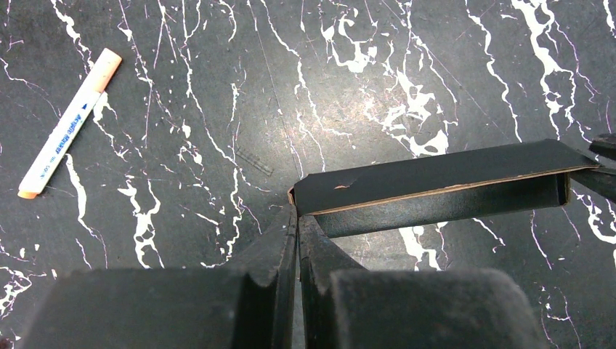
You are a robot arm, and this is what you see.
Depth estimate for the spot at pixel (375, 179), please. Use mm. 140 millimetres.
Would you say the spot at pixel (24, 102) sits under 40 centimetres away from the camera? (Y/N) Y.
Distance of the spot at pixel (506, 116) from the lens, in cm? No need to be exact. 23 centimetres.
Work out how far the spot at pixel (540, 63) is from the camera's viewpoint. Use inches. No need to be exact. 9 inches.
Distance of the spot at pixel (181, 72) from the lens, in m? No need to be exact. 0.23 metres.
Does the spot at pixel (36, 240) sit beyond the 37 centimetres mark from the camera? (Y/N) N.
